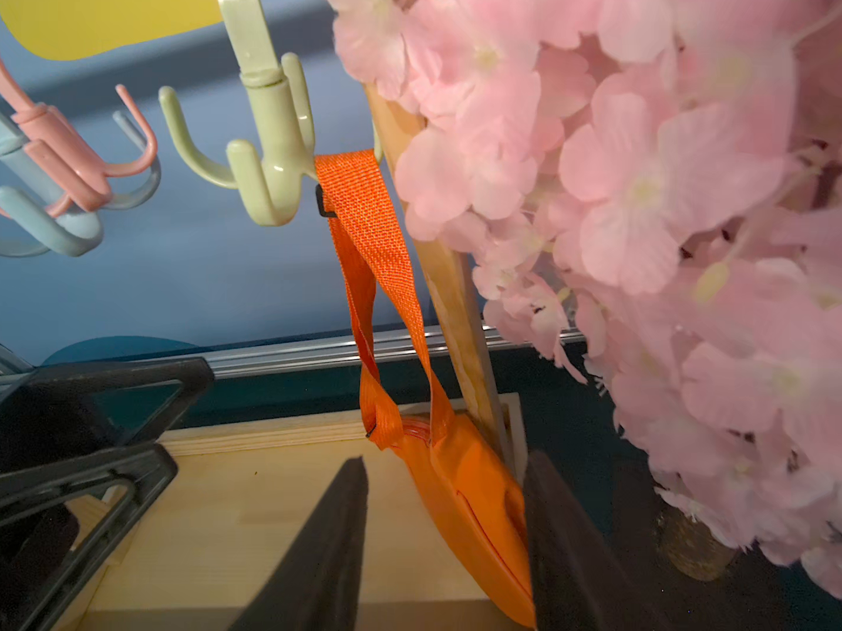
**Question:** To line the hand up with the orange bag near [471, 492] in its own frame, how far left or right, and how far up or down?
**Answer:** right 1.8 centimeters, down 14.2 centimeters

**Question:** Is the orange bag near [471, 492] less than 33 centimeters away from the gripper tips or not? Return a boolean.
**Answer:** true

